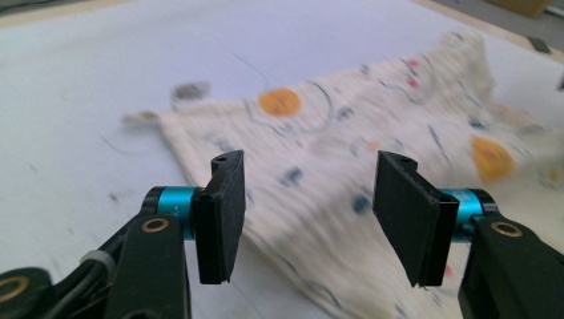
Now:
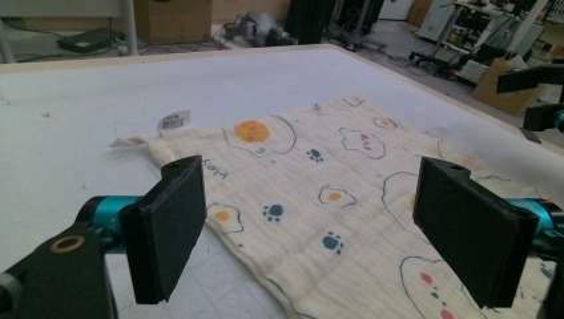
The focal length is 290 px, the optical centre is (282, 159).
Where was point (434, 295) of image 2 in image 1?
hidden
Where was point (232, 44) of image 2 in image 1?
out of view
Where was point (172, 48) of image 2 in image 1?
out of view
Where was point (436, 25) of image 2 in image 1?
out of view
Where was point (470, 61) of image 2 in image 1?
out of view
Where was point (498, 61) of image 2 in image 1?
out of view
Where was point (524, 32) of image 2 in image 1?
out of view
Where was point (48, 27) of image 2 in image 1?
out of view
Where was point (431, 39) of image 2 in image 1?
out of view
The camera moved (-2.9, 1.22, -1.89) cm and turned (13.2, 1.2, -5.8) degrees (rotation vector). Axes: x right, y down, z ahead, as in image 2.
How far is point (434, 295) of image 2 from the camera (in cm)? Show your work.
Same point in image 1: hidden, so can't triangulate
Depth by eye ≈ 18.1 cm
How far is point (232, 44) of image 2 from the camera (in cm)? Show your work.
Same point in image 1: out of view, so can't triangulate
Depth by eye ≈ 243.6 cm
